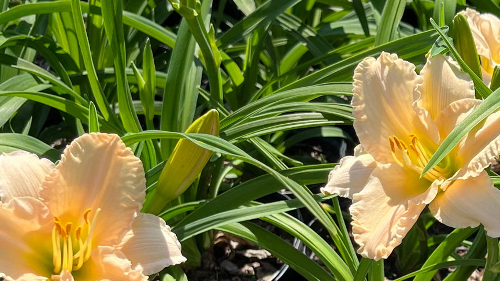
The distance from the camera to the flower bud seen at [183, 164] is 669 millimeters.
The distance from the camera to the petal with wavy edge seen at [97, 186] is 624 millimeters.
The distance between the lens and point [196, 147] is 665 millimeters.
